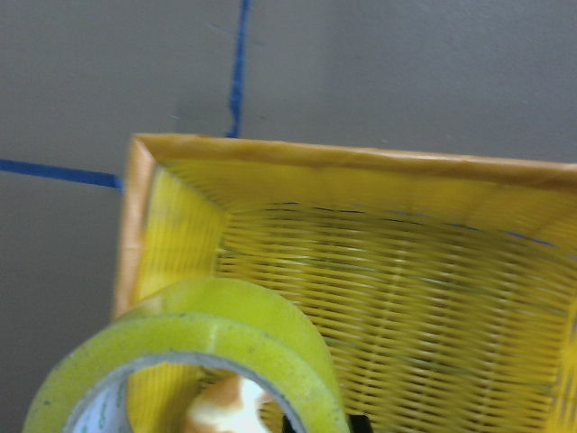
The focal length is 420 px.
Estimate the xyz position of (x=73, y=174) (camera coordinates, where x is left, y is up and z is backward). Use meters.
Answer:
(0.170, 0.032, -0.328)

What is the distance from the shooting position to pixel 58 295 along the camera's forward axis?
33.2 cm

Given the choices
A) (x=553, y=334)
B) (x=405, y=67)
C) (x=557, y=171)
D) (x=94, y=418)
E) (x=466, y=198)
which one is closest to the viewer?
(x=94, y=418)

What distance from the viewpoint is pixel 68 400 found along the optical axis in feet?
0.38

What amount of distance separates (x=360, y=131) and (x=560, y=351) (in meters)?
0.17

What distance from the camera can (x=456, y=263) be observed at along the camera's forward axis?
0.24 m

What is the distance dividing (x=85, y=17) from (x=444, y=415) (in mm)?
378

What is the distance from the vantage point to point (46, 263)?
0.34 metres

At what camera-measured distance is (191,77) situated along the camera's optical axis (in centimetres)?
30.1

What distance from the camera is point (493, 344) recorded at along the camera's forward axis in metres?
0.24

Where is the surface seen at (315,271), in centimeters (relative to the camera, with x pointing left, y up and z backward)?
(-1.6, -3.6, -26.6)

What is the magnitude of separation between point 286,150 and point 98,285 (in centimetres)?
20.4

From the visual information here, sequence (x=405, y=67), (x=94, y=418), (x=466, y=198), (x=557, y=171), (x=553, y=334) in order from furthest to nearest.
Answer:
(x=405, y=67)
(x=553, y=334)
(x=466, y=198)
(x=557, y=171)
(x=94, y=418)

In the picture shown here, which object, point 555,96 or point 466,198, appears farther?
point 555,96

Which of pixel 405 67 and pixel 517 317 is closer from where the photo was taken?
pixel 517 317

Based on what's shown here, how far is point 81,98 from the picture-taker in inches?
12.80

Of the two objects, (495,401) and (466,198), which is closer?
(466,198)

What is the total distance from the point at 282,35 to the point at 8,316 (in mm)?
314

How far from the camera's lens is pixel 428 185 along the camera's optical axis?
207mm

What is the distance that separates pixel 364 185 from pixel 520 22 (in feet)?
0.46

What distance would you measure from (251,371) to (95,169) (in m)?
0.26

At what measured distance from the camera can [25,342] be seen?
1.119 ft

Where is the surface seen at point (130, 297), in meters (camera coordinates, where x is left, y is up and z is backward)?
(0.089, -0.046, -0.233)
